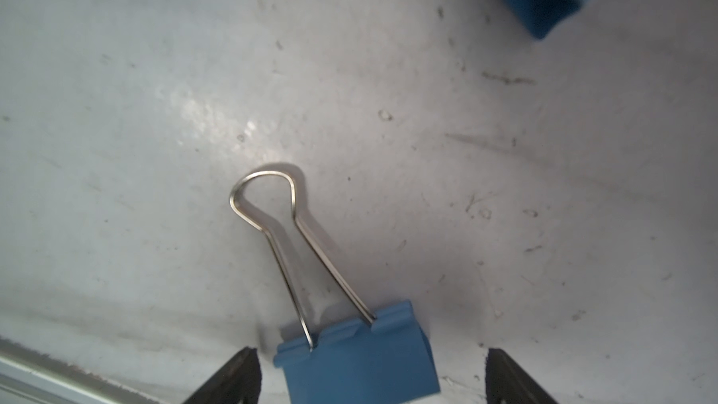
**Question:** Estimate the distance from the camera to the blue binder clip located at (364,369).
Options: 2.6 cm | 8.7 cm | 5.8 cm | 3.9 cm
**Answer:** 8.7 cm

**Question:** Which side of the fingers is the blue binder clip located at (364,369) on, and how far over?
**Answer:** Left by 0.3 cm.

